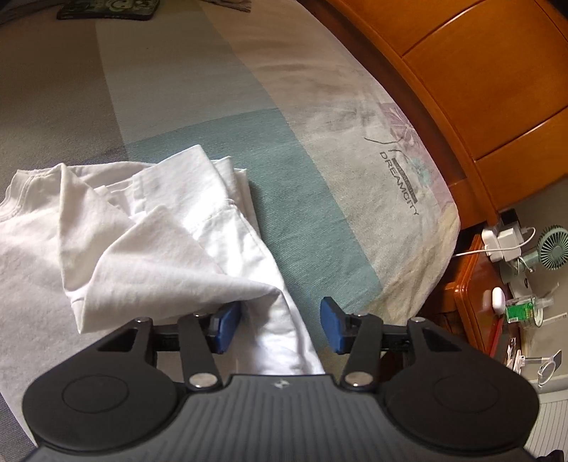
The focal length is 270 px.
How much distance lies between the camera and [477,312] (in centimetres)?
34.3

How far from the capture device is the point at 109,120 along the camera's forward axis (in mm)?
184

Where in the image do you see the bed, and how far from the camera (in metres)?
(305, 199), 0.257 metres

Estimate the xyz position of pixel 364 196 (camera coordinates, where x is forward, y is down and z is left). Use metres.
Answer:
(0.300, -0.052, -0.098)

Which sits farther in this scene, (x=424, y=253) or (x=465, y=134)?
(x=465, y=134)

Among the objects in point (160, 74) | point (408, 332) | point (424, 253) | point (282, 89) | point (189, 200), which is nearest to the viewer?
point (408, 332)

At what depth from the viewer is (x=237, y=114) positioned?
0.825 feet

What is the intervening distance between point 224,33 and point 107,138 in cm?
24.8

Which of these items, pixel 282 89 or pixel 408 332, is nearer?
pixel 408 332

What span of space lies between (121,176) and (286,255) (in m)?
0.153

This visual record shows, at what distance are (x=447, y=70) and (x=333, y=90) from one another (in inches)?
10.50

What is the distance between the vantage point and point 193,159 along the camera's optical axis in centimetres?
18.9

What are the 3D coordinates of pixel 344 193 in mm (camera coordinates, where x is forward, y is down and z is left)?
(285, -52, -70)

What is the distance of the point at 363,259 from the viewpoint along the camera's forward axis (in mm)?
272

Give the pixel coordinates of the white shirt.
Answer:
[117,245]

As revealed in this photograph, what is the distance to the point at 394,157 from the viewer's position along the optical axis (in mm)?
362

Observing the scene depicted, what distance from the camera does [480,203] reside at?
411 millimetres

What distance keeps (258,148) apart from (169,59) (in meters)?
0.161

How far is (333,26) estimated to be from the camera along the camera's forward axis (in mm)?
471
